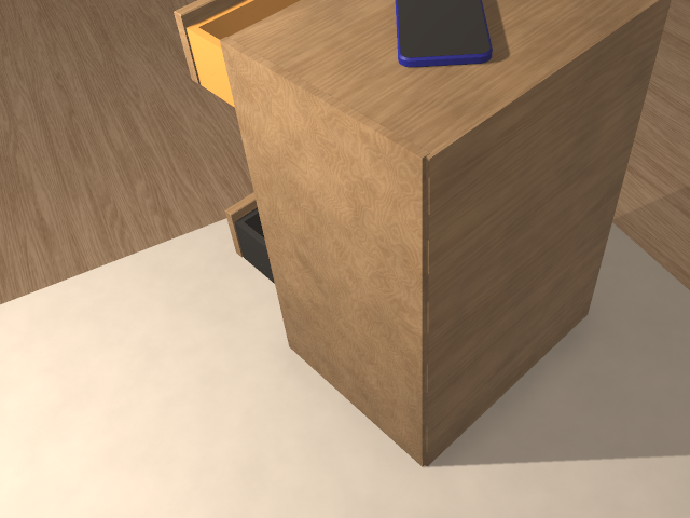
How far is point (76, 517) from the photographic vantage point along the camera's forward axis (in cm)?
76.0

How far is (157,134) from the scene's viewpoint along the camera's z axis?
2.314 metres

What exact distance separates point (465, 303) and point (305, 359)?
30.4cm

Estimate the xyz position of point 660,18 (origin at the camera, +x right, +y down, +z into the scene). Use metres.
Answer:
(0.260, -0.198, 0.594)

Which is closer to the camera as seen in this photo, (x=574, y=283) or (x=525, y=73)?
(x=525, y=73)

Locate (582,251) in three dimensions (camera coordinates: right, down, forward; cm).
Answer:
(25.0, -0.7, 75.8)

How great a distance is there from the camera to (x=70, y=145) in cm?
231.1

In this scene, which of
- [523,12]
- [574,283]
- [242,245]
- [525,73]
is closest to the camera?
[525,73]

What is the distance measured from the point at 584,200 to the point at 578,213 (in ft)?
0.046

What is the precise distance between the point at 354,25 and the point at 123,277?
557 mm

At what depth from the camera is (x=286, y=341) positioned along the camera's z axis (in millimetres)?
897

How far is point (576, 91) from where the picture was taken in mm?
557

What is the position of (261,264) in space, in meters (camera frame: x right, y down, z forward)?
(-0.098, 0.007, 0.842)

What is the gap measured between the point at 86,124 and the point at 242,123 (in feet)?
6.326

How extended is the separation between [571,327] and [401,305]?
1.170 feet

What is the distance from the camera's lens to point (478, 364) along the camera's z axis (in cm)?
71.5

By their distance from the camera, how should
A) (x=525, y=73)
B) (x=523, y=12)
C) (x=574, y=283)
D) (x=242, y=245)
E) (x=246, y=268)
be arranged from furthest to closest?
(x=246, y=268) → (x=242, y=245) → (x=574, y=283) → (x=523, y=12) → (x=525, y=73)

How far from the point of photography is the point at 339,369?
79.9 cm

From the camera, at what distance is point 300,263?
28.20 inches

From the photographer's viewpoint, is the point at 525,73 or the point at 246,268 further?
the point at 246,268

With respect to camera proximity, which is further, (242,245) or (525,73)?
(242,245)

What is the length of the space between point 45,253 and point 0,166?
0.472 meters

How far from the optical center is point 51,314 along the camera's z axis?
95.8 centimetres
